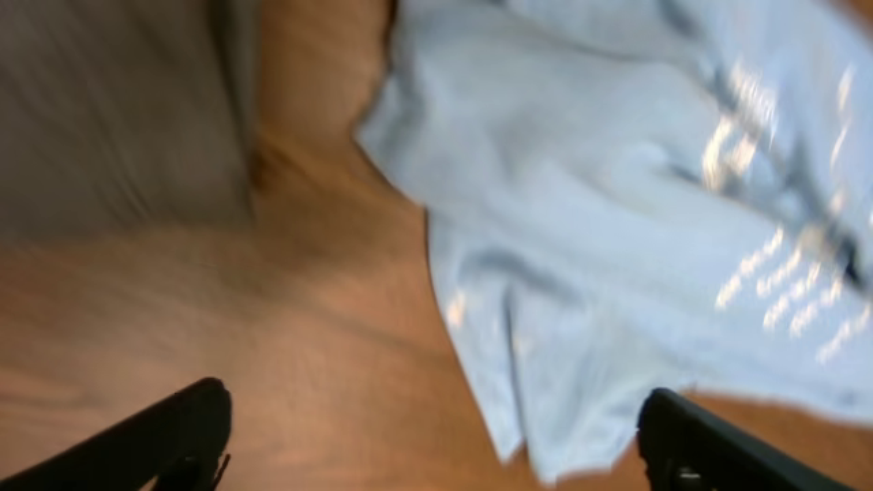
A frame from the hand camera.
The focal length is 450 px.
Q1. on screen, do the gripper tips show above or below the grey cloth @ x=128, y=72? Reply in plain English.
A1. The gripper tips appear below the grey cloth @ x=128, y=72 in the frame.

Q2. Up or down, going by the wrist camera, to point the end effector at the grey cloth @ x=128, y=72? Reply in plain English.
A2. Seen from the hand camera, aiming at the grey cloth @ x=128, y=72 calls for a shift up.

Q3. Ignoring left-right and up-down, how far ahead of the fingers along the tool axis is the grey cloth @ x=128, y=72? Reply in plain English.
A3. Moving straight along its axis, the tool tip reaches the level of the grey cloth @ x=128, y=72 after 71 mm.

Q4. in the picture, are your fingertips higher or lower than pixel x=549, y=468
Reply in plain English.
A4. In the picture, the fingertips appear higher than pixel x=549, y=468.

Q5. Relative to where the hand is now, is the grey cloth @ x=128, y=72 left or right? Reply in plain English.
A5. Aligning the TCP with the grey cloth @ x=128, y=72 requires a shift to the left.

